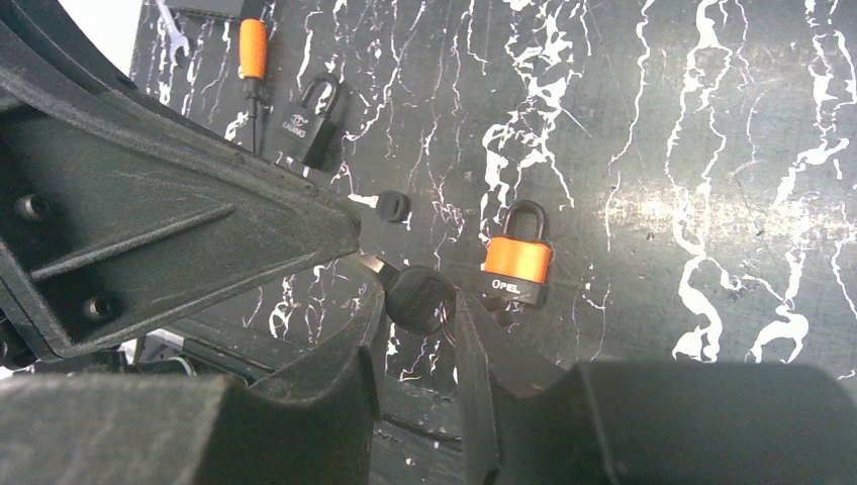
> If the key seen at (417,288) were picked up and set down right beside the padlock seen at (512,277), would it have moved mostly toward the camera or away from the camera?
away from the camera
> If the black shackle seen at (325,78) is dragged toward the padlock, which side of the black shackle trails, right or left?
left
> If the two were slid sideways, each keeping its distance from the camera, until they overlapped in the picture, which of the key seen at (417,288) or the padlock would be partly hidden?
the padlock
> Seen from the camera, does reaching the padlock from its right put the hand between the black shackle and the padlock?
no
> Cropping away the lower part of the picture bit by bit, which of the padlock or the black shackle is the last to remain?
the black shackle
